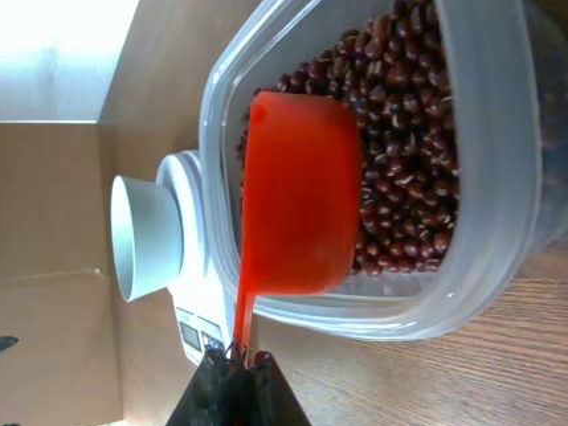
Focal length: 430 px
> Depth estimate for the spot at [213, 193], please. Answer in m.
I'd say 0.221 m.
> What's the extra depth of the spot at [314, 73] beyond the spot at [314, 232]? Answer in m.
I'd say 0.079 m.
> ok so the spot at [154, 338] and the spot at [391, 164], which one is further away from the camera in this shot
The spot at [154, 338], by depth.
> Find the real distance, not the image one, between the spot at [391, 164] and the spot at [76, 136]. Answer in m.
1.173 m or so.
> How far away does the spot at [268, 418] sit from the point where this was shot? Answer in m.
Roughly 0.063 m.
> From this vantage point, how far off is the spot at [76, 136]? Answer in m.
The depth is 1.139 m.
